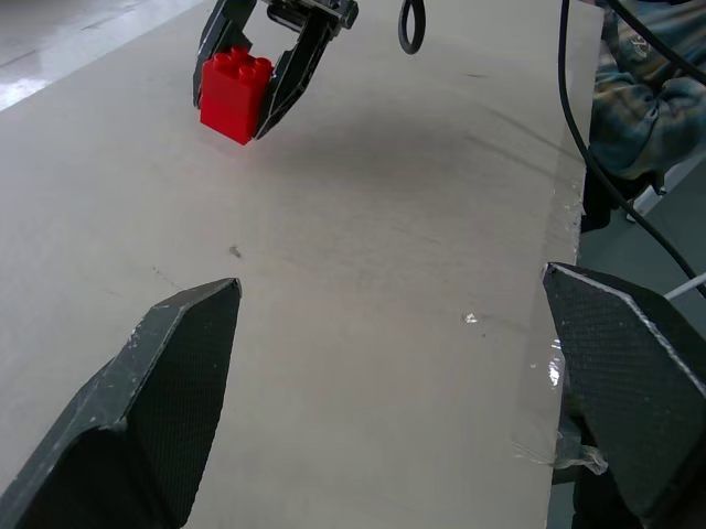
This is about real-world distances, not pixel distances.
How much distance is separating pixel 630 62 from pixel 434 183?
2.719 ft

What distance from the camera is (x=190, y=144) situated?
26.9cm

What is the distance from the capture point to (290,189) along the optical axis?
0.258m

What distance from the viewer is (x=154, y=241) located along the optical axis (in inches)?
8.64

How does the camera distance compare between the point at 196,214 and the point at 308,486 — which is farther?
the point at 196,214

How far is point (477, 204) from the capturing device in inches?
10.93

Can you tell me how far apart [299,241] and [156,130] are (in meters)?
0.126

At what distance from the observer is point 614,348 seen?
7.5 cm

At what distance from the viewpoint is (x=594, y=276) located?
0.085 m

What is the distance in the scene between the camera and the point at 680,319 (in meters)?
0.068

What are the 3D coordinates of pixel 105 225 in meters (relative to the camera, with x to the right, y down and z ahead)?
(-0.127, -0.021, 0.221)

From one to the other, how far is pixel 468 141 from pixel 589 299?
0.852ft

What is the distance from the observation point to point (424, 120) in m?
0.325

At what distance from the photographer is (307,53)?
0.236m

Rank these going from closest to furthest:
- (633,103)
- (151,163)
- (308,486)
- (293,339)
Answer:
(308,486) → (293,339) → (151,163) → (633,103)

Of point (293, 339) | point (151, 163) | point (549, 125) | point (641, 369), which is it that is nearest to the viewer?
point (641, 369)

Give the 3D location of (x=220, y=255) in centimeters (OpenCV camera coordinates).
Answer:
(-6.8, -0.6, 22.1)

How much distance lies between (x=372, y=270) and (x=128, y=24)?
29.9 centimetres

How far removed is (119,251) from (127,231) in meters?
0.013

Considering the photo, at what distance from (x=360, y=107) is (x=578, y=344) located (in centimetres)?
26.9

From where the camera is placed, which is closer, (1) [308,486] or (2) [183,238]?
(1) [308,486]

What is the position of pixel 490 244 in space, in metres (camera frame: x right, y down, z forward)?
(0.081, -0.013, 0.258)

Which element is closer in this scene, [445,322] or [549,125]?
[445,322]
